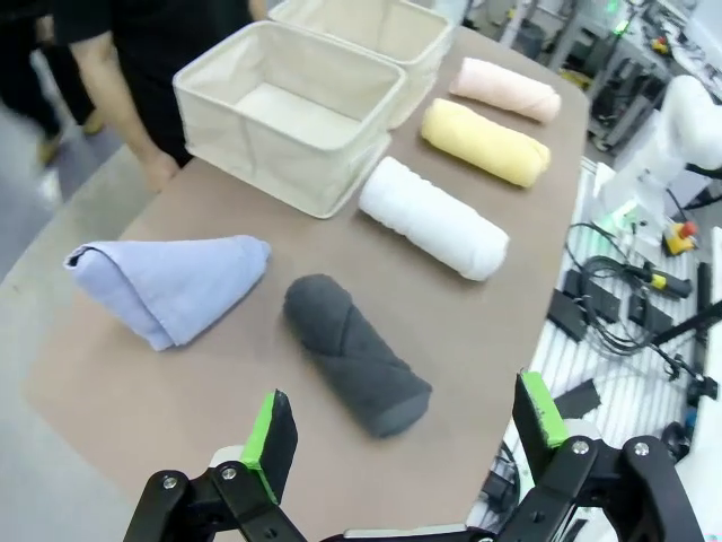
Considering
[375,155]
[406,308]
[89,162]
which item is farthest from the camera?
[89,162]

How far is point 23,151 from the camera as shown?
4.756ft

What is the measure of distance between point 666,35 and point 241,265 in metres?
2.406

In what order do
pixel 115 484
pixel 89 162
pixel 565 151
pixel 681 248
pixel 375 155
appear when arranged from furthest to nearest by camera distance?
pixel 89 162 > pixel 681 248 > pixel 565 151 > pixel 375 155 > pixel 115 484

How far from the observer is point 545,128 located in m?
0.767

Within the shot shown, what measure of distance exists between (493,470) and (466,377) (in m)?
0.206

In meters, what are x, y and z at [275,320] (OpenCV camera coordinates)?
(-0.106, 0.056, 0.509)

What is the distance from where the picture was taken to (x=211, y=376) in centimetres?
46.4

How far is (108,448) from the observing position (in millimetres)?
400

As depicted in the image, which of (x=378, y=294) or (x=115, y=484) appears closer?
(x=115, y=484)

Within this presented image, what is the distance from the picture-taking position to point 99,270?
0.321 meters

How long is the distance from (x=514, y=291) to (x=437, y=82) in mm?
468

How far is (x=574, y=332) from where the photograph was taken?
718 millimetres

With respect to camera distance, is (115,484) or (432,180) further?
(432,180)

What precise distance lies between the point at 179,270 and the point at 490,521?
569mm

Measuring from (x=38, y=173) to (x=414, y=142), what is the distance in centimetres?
189.0

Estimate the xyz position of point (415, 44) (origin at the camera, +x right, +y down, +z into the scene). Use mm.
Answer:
(114, -464, 728)

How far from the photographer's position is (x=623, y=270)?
0.802 m

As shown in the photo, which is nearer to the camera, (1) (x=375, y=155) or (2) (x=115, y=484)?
(2) (x=115, y=484)

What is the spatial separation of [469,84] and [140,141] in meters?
0.688

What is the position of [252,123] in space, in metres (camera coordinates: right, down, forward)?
(-0.134, -0.190, 0.475)

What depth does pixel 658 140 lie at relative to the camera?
0.692 metres

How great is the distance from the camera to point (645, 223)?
0.824 meters
